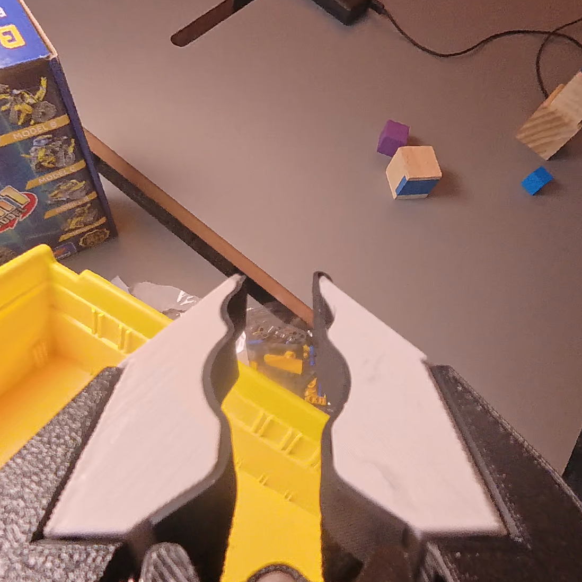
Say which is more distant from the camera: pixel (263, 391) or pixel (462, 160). Pixel (462, 160).
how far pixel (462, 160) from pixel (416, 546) Roughly 53.4 cm.
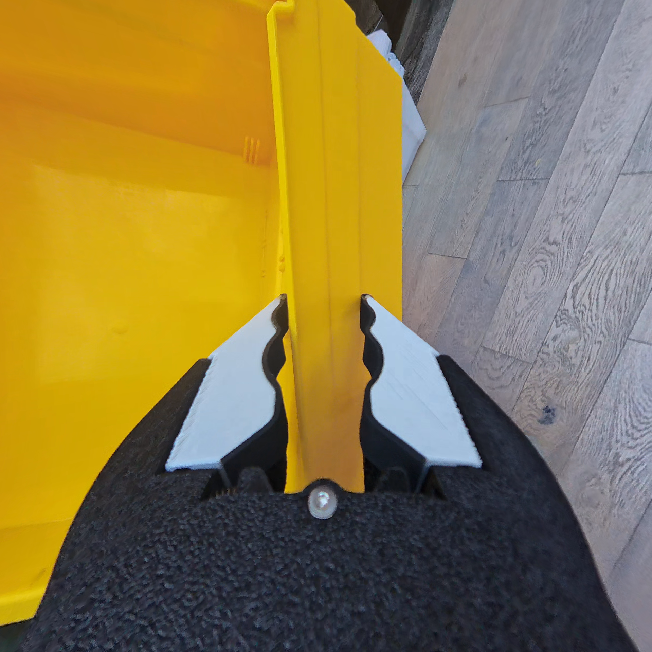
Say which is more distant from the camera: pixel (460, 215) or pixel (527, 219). Pixel (460, 215).
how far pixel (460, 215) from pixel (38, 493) Roughly 131.5 cm.
